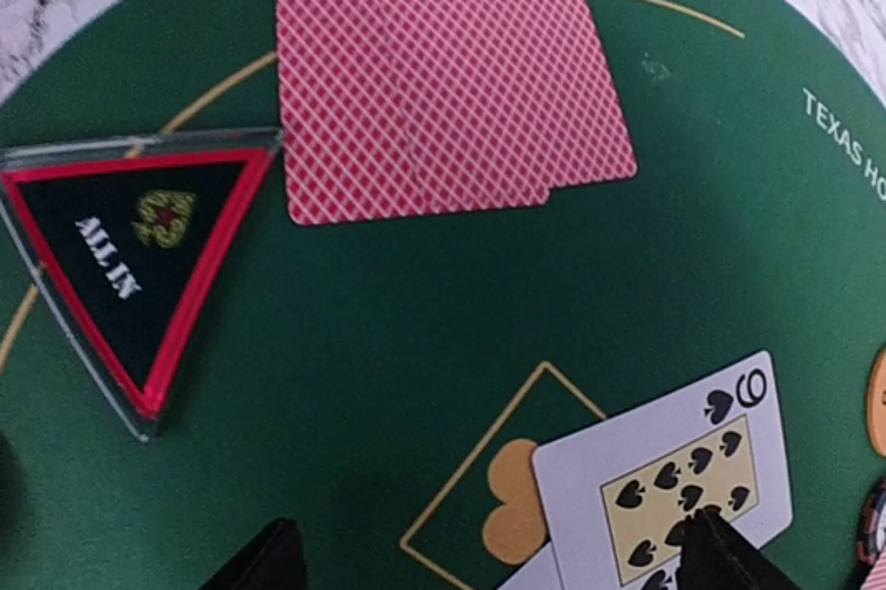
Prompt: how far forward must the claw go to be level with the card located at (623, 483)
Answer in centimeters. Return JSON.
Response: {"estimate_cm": 3.8}

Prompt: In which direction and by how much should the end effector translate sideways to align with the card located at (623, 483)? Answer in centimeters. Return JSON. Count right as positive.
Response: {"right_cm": 3.4}

